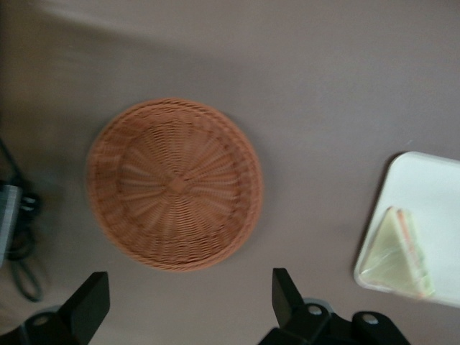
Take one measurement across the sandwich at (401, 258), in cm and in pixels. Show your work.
Real size ≈ 15.2 cm
Edges: (394, 292), (411, 217)
Size in the image = √((411 - 394)² + (292 - 217)²) = 77 px
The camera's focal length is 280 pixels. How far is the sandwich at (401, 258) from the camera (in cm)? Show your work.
Distance = focal length × real size / size in the image = 280 × 15.2 / 77 = 55.3 cm
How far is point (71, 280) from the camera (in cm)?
56.5
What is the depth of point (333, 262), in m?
0.535
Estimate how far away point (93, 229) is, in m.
0.540
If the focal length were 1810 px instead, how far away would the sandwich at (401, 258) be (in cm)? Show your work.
Distance = focal length × real size / size in the image = 1810 × 15.2 / 77 = 357.3 cm
